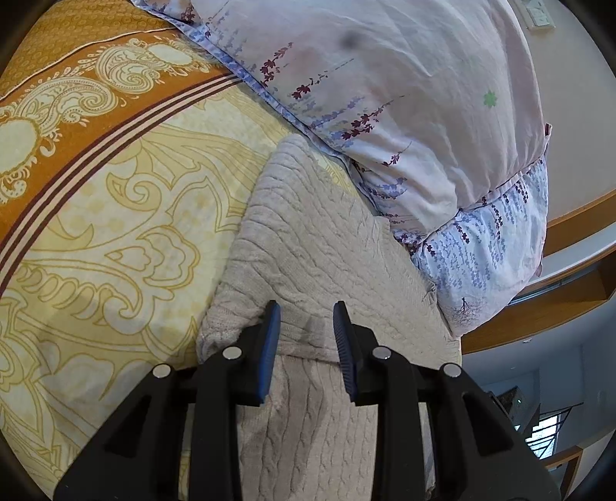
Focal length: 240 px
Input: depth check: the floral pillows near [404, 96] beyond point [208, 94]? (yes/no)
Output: Yes.
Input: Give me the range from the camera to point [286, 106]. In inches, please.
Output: About 8.1in.
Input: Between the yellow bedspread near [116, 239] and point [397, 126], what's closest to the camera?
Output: The yellow bedspread near [116, 239].
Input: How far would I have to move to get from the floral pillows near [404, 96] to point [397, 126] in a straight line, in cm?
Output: About 3.7cm.
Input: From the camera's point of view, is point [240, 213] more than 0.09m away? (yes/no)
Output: Yes.
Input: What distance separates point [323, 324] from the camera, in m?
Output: About 0.149m.
